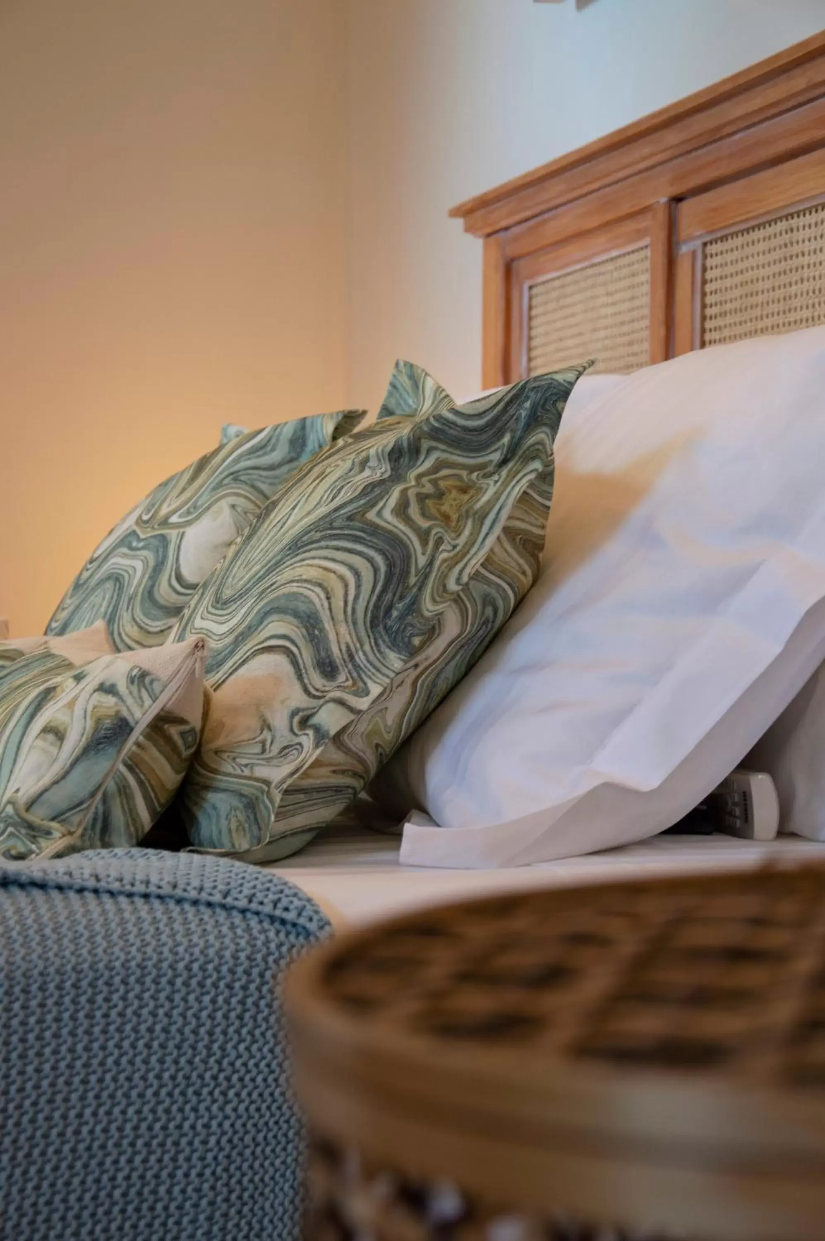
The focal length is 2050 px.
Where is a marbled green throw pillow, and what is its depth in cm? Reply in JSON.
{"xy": [364, 604], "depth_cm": 156.6}
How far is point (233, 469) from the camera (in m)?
1.966
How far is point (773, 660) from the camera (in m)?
1.507
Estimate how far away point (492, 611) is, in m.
1.631
